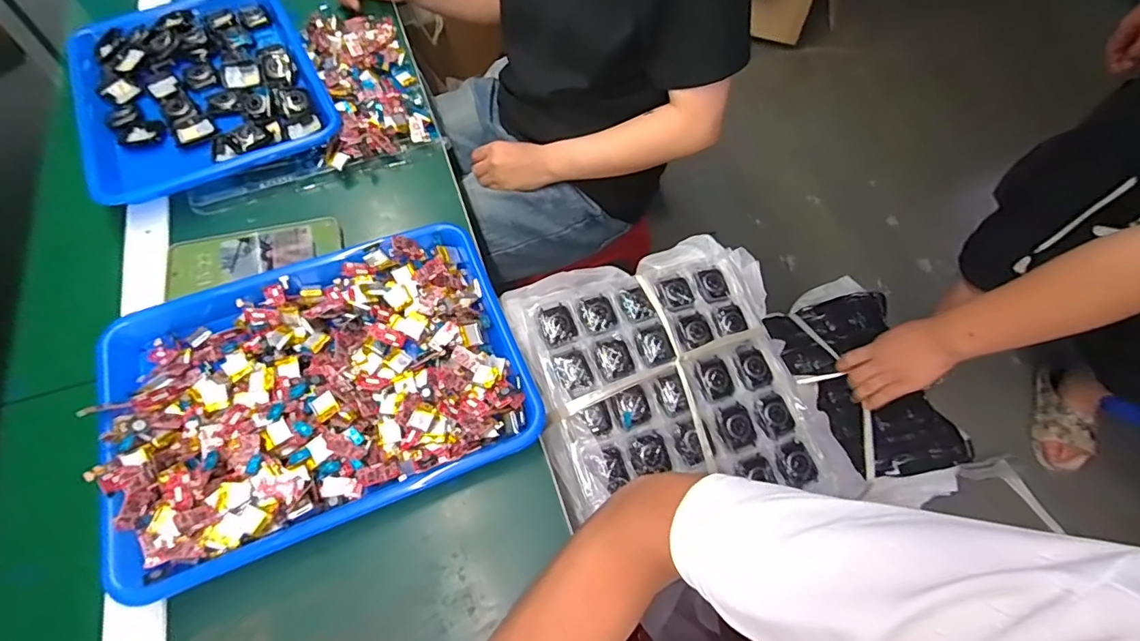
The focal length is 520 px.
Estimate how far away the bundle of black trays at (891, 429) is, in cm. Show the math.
Edge pixels: (818, 303), (920, 474)
Real size ≈ 29.7 cm
Apparent size = √((920 − 818)² + (474 − 303)²) = 199 px
Distance = focal length × real size ÷ apparent size = 520 × 29.7 ÷ 199 = 77.6 cm
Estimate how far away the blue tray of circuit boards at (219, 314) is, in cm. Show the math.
Edge pixels: (100, 558), (533, 377)
Real size ≈ 40.1 cm
Apparent size = √((533 − 100)² + (558 − 377)²) = 469 px
Distance = focal length × real size ÷ apparent size = 520 × 40.1 ÷ 469 = 44.5 cm
